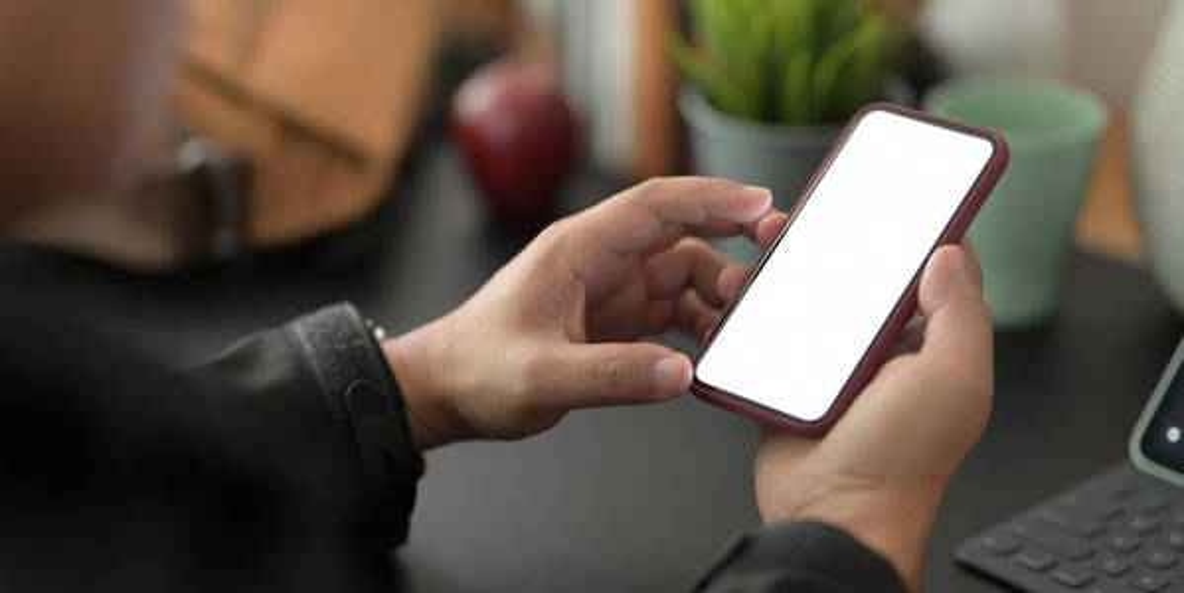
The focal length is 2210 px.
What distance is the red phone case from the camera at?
I'd estimate 83.4 centimeters.
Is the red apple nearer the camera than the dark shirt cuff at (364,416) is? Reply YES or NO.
NO
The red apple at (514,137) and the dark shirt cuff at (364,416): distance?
Roughly 36.3 centimeters.
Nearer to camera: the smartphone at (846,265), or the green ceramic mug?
The smartphone is closer to the camera.
